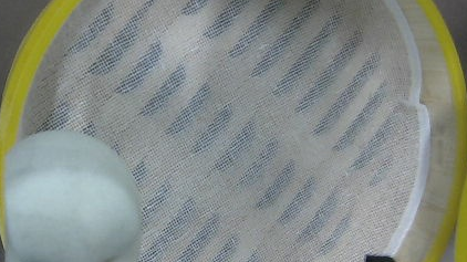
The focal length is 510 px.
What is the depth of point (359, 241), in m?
0.269
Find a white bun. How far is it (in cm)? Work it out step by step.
Location: (72, 230)
Endpoints: (8, 241), (141, 241)
Size in pixels = 141 − 8 = 133 px
Real size ≈ 4.2 cm
Distance from the camera = focal length × real size ÷ size in pixels = 510 × 4.2 ÷ 133 = 16.1 cm
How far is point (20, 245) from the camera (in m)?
0.155
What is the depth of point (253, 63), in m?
0.256
